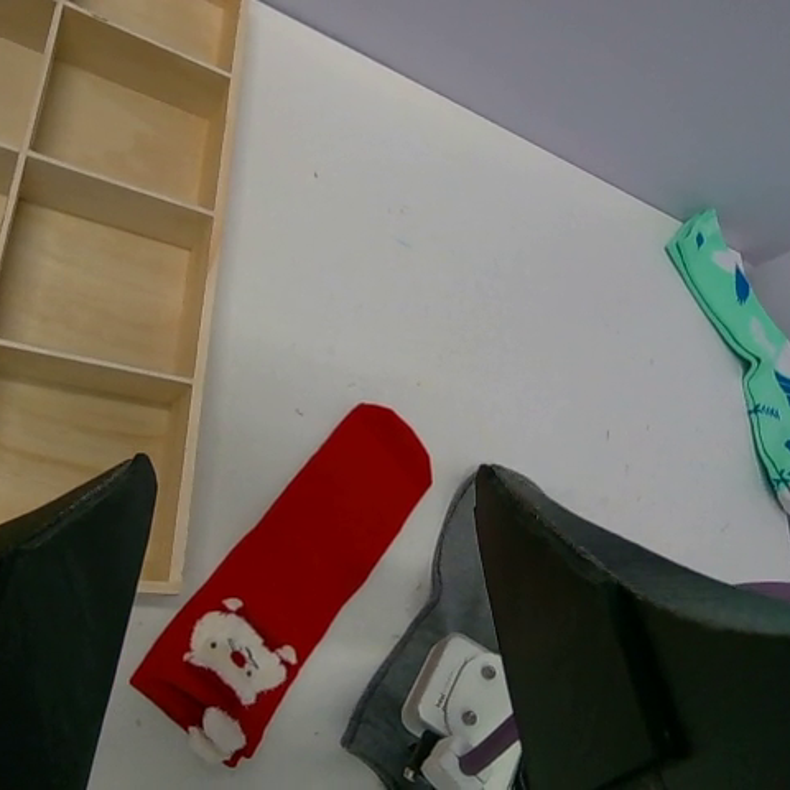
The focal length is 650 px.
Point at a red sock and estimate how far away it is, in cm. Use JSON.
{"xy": [221, 667], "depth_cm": 36.0}
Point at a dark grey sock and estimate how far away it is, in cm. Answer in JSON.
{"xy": [379, 739], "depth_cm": 39.9}
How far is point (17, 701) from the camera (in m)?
0.09
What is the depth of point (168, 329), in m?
0.41
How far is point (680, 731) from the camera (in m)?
0.06
